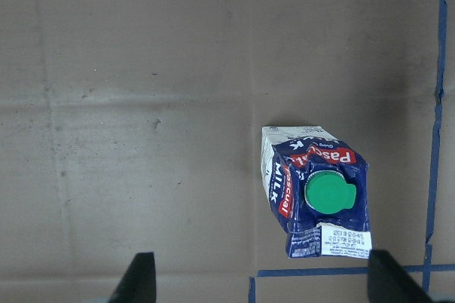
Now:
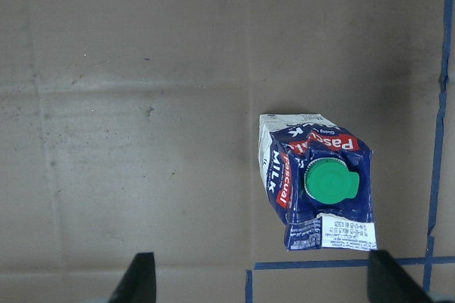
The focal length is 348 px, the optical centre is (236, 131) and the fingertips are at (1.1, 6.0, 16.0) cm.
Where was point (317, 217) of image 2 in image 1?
[316, 226]
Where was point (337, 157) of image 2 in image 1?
[335, 169]
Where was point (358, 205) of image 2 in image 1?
[355, 215]
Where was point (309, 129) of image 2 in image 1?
[309, 142]
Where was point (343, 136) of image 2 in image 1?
[341, 149]
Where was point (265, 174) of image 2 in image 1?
[268, 185]
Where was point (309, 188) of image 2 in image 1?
[309, 199]
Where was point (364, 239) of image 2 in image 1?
[361, 247]
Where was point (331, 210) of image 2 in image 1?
[330, 220]
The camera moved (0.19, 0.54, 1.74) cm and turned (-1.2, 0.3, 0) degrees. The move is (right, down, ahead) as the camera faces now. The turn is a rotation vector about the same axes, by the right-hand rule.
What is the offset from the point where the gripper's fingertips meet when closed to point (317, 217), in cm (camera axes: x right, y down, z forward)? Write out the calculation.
Same point in image 1: (316, 226)
Lens distortion: small
Without the rotation = (316, 226) rotated by (1.2, -0.3, 0) degrees = (314, 218)
Shift in x = 314 - 317 = -3 px, too small to triangulate
Depth: about 25.5 cm
Right of the camera = (x - centre x) * depth / focal length = (317 - 236) * 25.5 / 348 = 5.9 cm
Down from the camera = (y - centre y) * depth / focal length = (217 - 131) * 25.5 / 348 = 6.3 cm
Offset = (right, down, depth) - fingertips = (5.9, 6.3, 25.5) - (1.1, 6.0, 16.0) = (4.8, 0.3, 9.5) cm
Would the fingertips close on that exact spot? no
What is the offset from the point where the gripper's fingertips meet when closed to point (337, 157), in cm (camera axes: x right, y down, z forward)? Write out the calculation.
Same point in image 1: (335, 169)
Lens distortion: small
Without the rotation = (335, 169) rotated by (1.2, -0.3, 0) degrees = (333, 162)
Shift in y = 162 - 157 = 5 px, too small to triangulate
Depth: about 25.0 cm
Right of the camera = (x - centre x) * depth / focal length = (337 - 236) * 25.0 / 348 = 7.3 cm
Down from the camera = (y - centre y) * depth / focal length = (157 - 131) * 25.0 / 348 = 1.9 cm
Offset = (right, down, depth) - fingertips = (7.3, 1.9, 25.0) - (1.1, 6.0, 16.0) = (6.2, -4.1, 9.0) cm
Would the fingertips close on that exact spot? no
